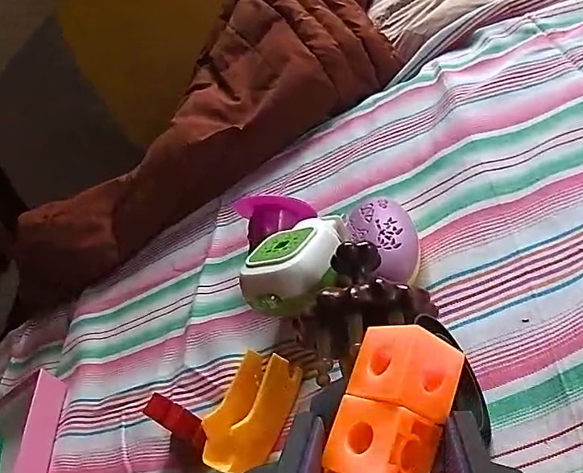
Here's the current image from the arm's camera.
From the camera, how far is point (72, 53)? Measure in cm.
Looks like 95.9 cm.
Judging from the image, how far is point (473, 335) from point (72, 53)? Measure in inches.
It's about 41.1 in.
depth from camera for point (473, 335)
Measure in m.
The camera is 0.215 m from point (473, 335).
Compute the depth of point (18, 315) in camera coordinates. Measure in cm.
About 101.9 cm.
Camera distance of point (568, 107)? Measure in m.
The depth is 0.284 m.
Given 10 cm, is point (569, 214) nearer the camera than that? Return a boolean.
False
